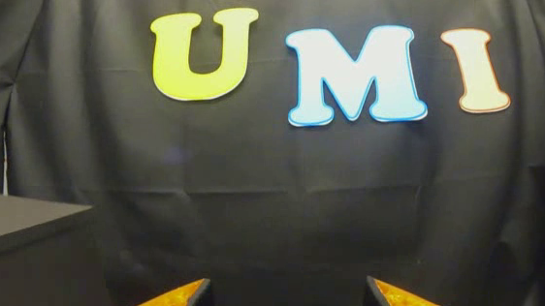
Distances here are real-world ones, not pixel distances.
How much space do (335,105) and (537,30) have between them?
0.779 m

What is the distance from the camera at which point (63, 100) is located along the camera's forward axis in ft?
2.607

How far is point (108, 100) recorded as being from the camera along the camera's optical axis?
2.699ft

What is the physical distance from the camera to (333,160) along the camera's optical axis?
2.521ft

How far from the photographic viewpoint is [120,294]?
2.547ft

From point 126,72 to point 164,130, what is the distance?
0.242 m

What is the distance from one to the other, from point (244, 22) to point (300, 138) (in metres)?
0.421

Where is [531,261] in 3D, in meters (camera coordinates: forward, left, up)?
(0.656, -0.766, -0.373)

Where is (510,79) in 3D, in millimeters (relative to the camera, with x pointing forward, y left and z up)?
(716, -689, 255)

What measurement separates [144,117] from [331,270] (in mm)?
688

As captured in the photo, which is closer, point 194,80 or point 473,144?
point 473,144

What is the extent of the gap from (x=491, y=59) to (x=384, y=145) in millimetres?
467

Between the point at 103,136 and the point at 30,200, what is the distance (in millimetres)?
572

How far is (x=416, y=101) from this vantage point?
0.749 m

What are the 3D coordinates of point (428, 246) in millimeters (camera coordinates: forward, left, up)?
(725, -403, -281)

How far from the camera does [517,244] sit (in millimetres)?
687

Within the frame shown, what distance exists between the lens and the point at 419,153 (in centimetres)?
74.3

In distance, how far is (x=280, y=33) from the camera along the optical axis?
0.822 metres

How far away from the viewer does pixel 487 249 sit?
70.3 cm
